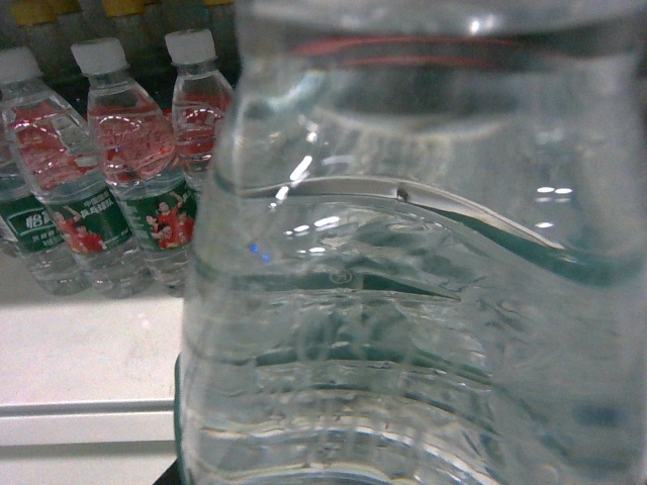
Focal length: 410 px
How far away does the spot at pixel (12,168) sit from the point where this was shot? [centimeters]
32.8cm
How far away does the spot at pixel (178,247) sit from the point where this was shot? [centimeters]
35.1cm
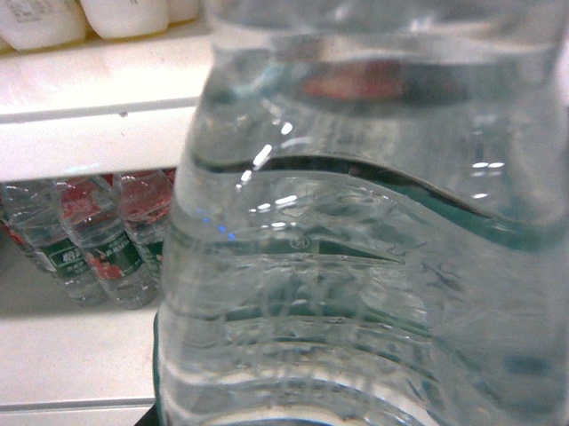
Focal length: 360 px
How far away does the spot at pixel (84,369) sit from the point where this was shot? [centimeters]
39.2cm
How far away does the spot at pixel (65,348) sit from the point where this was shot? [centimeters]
41.6cm
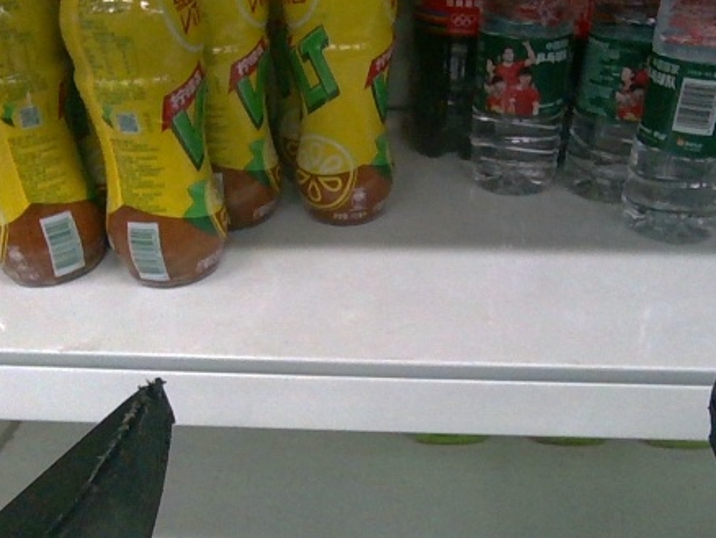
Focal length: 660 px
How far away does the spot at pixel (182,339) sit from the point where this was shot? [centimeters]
34.0cm
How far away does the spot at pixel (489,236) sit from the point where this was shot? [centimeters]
42.9cm
